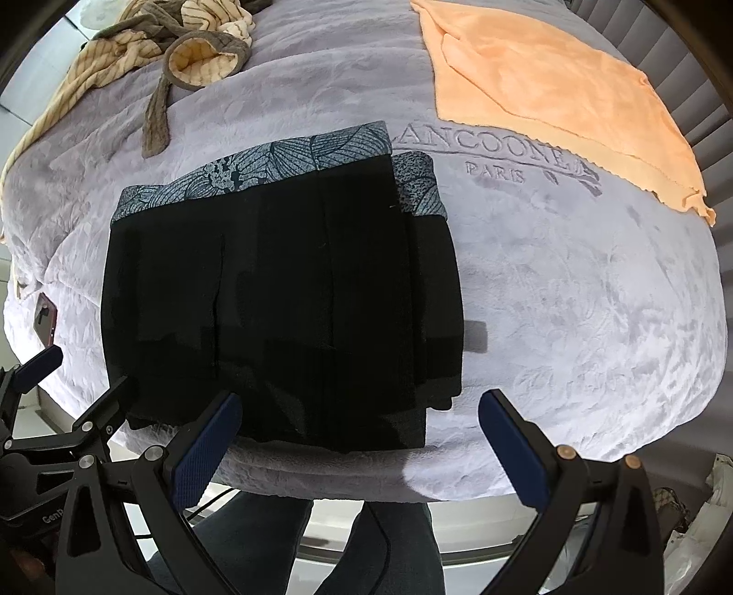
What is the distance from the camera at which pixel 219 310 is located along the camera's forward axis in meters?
0.16

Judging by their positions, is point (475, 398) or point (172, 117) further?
point (172, 117)

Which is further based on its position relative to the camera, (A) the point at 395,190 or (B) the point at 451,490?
(B) the point at 451,490

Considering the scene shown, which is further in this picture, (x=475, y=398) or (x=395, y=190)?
(x=475, y=398)

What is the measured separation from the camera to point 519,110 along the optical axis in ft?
0.66

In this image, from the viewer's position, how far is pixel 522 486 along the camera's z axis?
0.217 ft

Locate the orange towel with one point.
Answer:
(549, 91)

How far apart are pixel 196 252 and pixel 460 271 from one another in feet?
0.59

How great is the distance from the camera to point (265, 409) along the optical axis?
15.3 centimetres

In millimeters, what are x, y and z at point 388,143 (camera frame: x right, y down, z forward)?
(15, -90, 131)

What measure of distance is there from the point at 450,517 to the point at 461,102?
3.464 feet

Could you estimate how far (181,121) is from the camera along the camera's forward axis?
23.5 cm

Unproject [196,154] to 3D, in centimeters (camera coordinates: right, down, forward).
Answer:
(-18.0, -17.3, 23.6)

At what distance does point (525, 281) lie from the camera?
6.99 inches

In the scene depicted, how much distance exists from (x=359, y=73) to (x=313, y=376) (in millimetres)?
289

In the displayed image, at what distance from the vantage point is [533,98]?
0.20m

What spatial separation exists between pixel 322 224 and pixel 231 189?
7.7 cm

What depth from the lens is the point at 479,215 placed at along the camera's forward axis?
0.640 feet
